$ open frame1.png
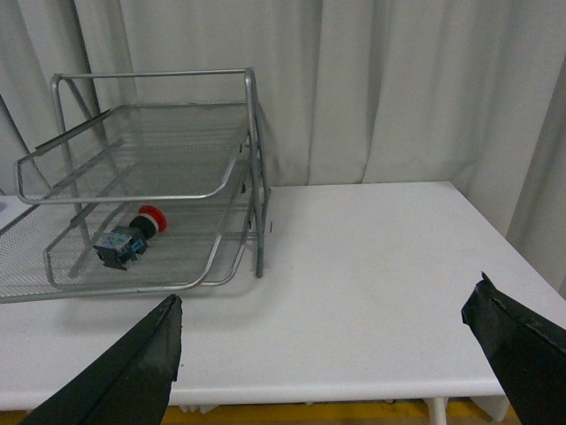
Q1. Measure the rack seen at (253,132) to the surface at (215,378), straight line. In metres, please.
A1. approx. 0.300 m

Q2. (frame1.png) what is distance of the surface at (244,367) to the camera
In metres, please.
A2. approx. 0.386 m

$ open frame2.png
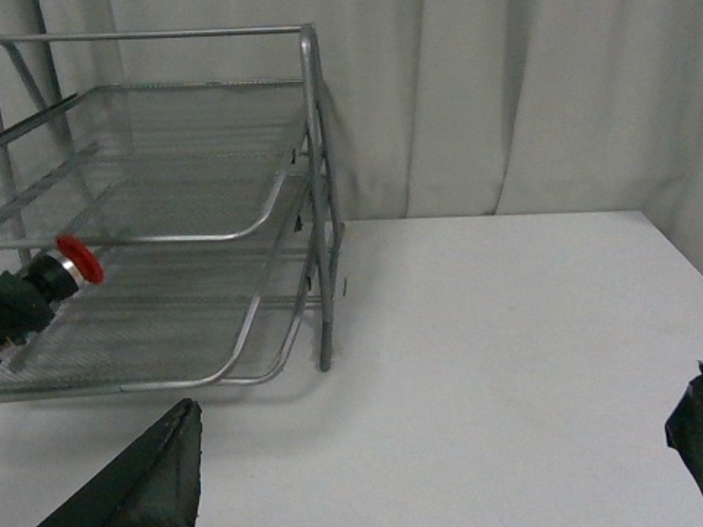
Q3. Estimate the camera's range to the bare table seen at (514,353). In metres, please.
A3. approx. 0.520 m

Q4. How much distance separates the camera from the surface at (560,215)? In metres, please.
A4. approx. 0.753 m

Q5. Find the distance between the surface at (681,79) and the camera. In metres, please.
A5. approx. 0.641 m

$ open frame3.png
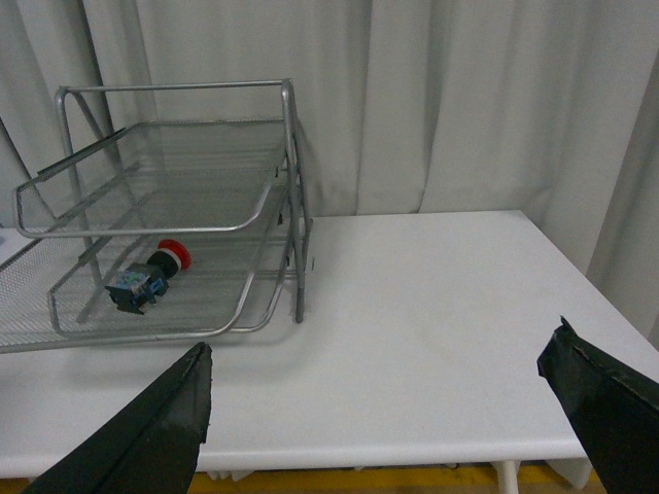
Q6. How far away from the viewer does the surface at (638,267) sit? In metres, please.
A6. approx. 0.692 m

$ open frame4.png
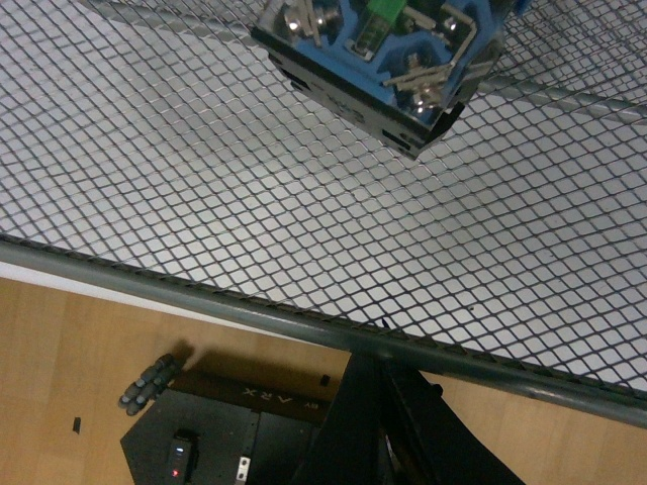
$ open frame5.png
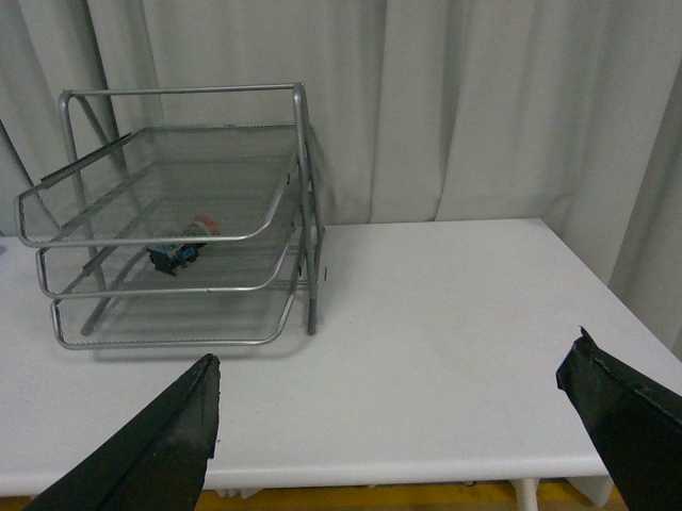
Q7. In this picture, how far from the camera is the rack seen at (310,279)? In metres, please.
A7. approx. 0.522 m

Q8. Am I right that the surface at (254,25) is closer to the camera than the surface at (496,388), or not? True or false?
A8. false

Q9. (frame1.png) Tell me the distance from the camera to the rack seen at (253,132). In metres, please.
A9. approx. 0.466 m

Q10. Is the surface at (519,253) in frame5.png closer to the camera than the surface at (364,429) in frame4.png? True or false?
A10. false

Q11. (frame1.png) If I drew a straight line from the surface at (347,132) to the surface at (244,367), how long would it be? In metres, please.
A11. approx. 0.478 m

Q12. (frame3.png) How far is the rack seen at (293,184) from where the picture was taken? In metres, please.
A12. approx. 0.490 m

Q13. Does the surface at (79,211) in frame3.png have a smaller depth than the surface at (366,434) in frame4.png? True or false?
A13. false

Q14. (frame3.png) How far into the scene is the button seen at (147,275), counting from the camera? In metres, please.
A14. approx. 0.518 m

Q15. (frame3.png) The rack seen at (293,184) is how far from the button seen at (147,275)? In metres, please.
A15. approx. 0.220 m

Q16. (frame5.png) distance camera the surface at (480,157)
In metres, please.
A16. approx. 0.681 m

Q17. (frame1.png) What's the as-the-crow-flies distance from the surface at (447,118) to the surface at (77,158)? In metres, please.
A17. approx. 0.645 m

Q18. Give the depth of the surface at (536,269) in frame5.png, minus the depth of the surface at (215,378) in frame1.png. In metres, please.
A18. 0.245 m

